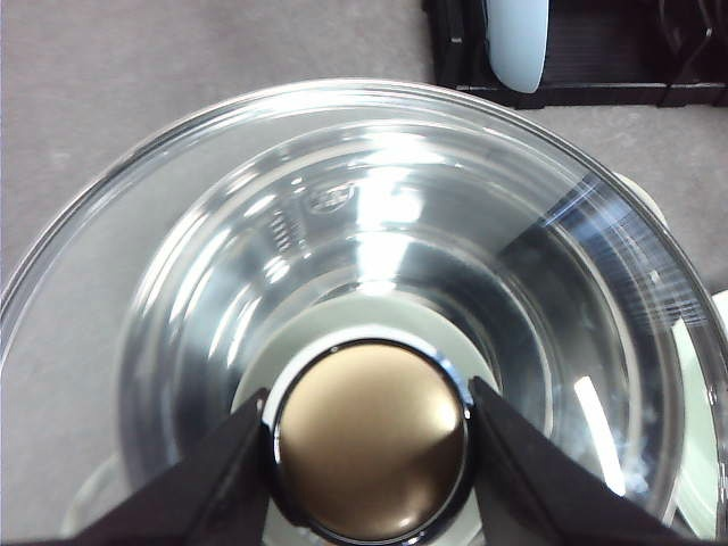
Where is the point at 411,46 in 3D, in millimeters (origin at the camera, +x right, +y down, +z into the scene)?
(28, -198, 453)

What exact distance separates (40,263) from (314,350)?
0.109 meters

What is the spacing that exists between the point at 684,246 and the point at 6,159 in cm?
52.8

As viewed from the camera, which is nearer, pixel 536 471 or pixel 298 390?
pixel 536 471

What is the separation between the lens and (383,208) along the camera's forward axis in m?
0.204

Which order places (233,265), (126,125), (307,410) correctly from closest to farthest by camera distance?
(307,410) → (233,265) → (126,125)

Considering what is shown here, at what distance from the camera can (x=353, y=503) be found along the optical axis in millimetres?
103

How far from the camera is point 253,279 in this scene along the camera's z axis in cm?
21.5

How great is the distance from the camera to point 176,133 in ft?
0.586

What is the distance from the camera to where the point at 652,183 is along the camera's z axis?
42.1 centimetres

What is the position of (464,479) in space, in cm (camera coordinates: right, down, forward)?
(1.8, 4.2, 10.6)

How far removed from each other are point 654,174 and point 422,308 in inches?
14.46

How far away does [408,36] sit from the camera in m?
0.456

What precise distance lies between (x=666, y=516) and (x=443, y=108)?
155 mm

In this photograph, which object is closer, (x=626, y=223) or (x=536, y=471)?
(x=536, y=471)

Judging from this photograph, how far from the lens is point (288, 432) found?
10.7cm

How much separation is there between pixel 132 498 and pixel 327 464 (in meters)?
0.038

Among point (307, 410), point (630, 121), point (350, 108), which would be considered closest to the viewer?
point (307, 410)

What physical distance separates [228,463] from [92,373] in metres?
0.312

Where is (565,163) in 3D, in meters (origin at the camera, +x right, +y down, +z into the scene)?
(0.069, -0.040, 0.190)

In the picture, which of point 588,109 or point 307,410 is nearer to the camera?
point 307,410

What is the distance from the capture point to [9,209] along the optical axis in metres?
0.385

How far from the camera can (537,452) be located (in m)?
0.091
